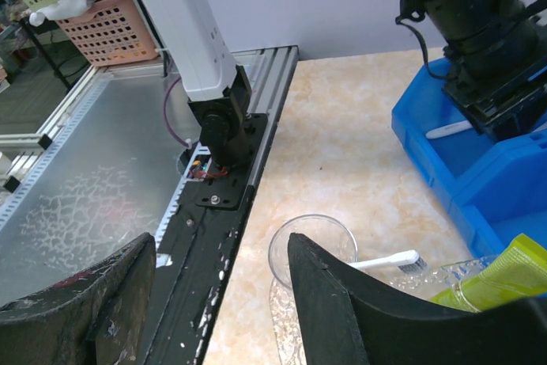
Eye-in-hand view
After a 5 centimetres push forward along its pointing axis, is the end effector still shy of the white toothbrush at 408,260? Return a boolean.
false
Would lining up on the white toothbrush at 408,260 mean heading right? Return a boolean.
true
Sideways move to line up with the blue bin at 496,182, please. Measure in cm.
right: 25 centimetres
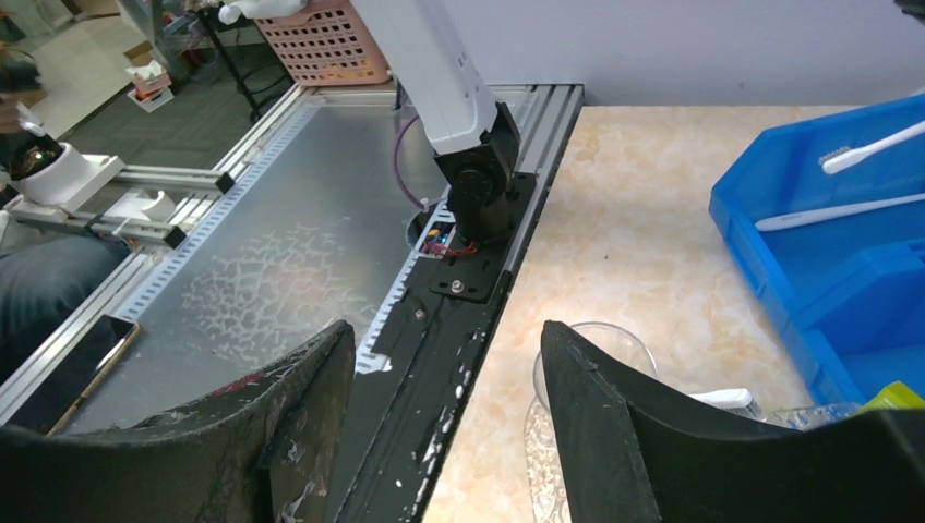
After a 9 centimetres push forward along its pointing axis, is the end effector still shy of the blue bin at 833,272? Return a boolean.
true
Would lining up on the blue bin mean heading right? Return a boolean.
true
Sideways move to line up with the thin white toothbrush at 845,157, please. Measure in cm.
right: 27 centimetres
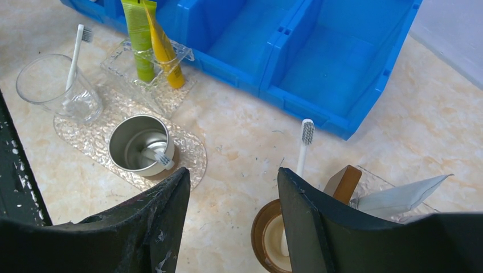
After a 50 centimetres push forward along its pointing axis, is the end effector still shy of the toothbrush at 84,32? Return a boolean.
false
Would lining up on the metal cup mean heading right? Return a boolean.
false
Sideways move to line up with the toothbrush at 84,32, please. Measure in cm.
left: 19 centimetres
